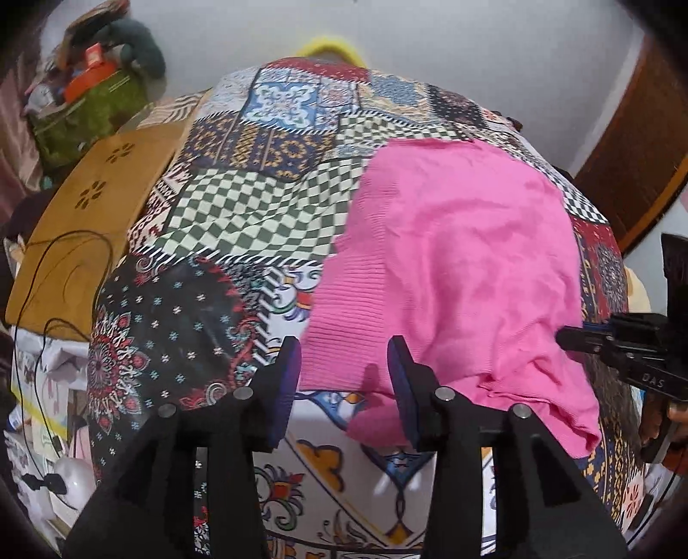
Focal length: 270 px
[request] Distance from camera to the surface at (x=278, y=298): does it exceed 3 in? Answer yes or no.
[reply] yes
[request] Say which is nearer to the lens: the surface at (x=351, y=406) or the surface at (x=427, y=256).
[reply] the surface at (x=351, y=406)
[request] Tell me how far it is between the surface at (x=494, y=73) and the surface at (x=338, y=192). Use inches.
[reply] about 61.4 in
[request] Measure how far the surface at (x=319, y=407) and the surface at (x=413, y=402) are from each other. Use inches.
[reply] about 4.0 in
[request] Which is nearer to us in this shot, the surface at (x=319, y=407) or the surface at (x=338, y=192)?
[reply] the surface at (x=319, y=407)
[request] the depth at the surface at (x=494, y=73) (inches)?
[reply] about 39.2 in
